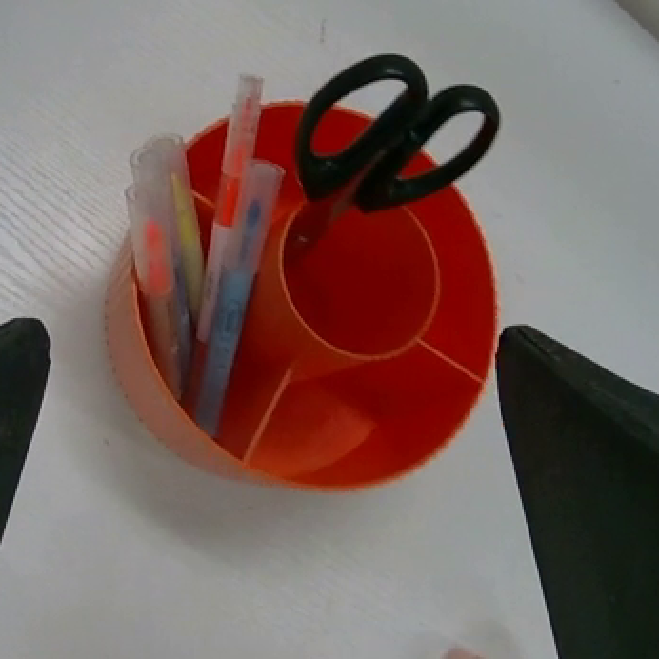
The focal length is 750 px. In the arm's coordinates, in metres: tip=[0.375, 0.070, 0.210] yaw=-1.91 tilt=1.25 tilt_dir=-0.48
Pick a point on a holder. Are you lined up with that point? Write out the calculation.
Holder: pixel (351, 315)
Going straight down, the gripper lands at: (104, 428)
Gap right in the picture ≈ 0.087 m
Gap up in the picture ≈ 0.045 m
Picture right, in the arm's axes = (cos(yaw), sin(yaw)) = (cos(-1.91), sin(-1.91)) = (-0.333, -0.943)
Picture up, in the arm's axes = (-sin(yaw), cos(yaw)) = (0.943, -0.333)
Move = gap right · picture right + gap up · picture up = 0.087 · (-0.333, -0.943) + 0.045 · (0.943, -0.333) = (0.013, -0.097) m
Goal = tip + move = (0.375, 0.070) + (0.013, -0.097) = (0.388, -0.027) m
Length of the move = √(0.013² + (-0.097)²) = 0.098 m
Lined up (within 0.02 m)? 0.098 ≥ 0.02, so no
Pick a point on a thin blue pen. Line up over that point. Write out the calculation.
Thin blue pen: pixel (261, 181)
Going straight down, the gripper lands at: (104, 428)
Gap right in the picture ≈ 0.023 m
Gap up in the picture ≈ 0.069 m
Picture right, in the arm's axes = (cos(yaw), sin(yaw)) = (cos(-1.91), sin(-1.91)) = (-0.333, -0.943)
Picture up, in the arm's axes = (-sin(yaw), cos(yaw)) = (0.943, -0.333)
Move = gap right · picture right + gap up · picture up = 0.023 · (-0.333, -0.943) + 0.069 · (0.943, -0.333) = (0.057, -0.045) m
Goal = tip + move = (0.375, 0.070) + (0.057, -0.045) = (0.432, 0.025) m
Length of the move = √(0.057² + (-0.045)²) = 0.073 m
Lined up before moving (within 0.02 m)? 0.073 ≥ 0.02, so no
